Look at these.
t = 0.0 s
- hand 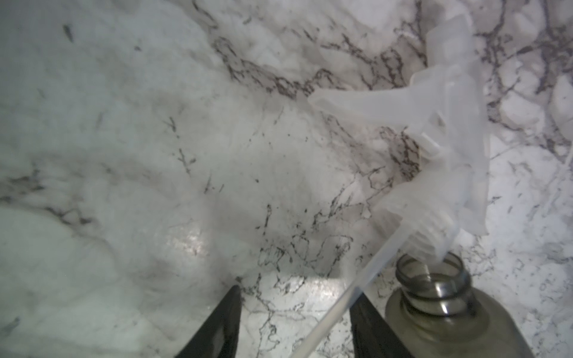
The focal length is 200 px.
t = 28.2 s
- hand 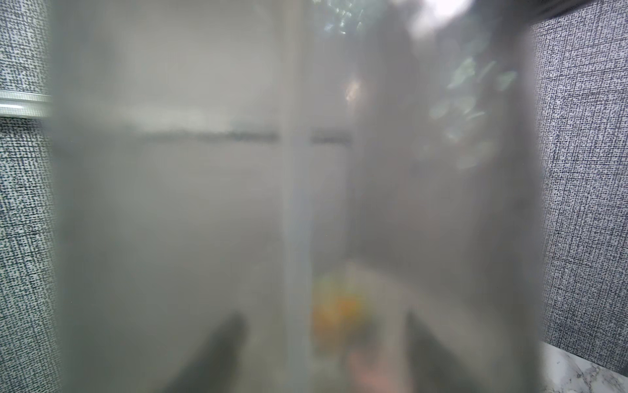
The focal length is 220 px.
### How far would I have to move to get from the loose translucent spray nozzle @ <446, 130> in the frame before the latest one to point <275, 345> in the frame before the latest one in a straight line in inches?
5.1 in.

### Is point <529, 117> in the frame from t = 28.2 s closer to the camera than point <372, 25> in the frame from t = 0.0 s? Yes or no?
No.

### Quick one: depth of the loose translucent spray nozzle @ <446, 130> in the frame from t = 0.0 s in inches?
3.5 in.

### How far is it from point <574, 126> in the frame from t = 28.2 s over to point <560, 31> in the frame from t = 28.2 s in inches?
7.9 in.

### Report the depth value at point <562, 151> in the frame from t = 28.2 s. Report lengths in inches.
19.6 in.

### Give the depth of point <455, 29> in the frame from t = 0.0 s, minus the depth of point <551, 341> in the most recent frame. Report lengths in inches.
-17.6 in.

